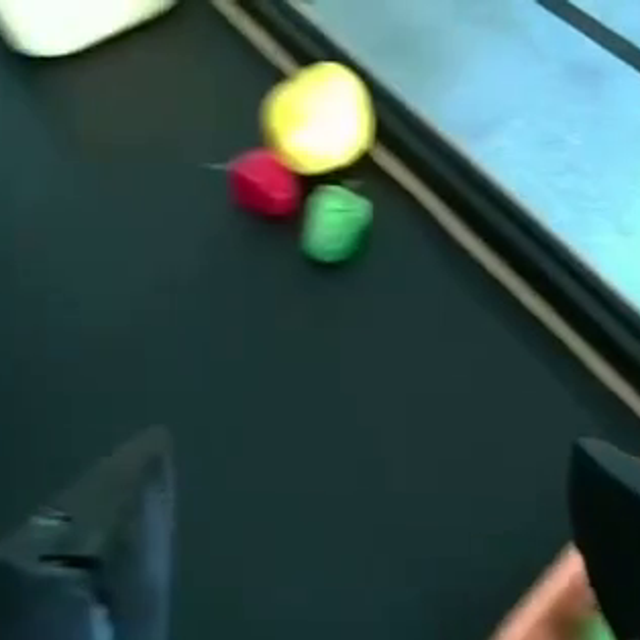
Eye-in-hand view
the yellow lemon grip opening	2.4 in
